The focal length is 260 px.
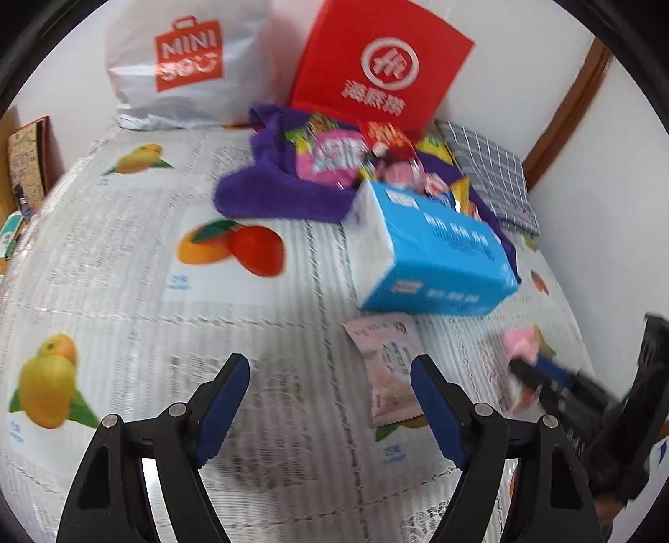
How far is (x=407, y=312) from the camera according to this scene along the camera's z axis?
0.647 feet

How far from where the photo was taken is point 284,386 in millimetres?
137

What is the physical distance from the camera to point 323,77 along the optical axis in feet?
0.88

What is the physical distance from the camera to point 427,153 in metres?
0.38

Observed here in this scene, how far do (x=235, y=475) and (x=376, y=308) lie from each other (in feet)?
0.47

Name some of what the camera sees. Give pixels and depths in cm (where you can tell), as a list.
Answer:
- purple towel [276,196]: 19.1 cm
- blue tissue pack [435,259]: 15.9 cm
- white shopping bag [188,62]
- red paper bag [380,71]
- pale snack packet [389,371]: 14.7 cm
- bed [125,259]: 14.1 cm

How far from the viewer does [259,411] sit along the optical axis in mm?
124

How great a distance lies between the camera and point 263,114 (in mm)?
275

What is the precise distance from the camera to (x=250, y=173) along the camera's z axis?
177 mm

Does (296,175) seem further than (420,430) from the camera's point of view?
Yes

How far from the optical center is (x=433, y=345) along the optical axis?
0.19m

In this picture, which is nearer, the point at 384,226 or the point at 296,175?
the point at 384,226

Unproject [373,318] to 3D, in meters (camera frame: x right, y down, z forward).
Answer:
(0.030, 0.020, 0.177)

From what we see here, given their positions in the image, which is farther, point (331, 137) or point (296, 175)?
point (296, 175)

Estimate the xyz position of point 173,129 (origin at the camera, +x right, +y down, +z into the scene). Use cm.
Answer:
(-21.2, -21.9, 24.9)

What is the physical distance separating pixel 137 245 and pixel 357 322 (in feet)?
0.57

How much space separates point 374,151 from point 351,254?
0.11 meters

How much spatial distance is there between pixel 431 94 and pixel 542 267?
0.41 m
